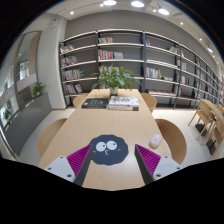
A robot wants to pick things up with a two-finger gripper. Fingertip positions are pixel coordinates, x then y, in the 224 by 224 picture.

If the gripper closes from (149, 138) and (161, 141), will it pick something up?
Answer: Yes

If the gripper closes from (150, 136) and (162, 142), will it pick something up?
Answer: Yes

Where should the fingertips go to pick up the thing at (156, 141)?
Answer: [[149, 138], [160, 144]]

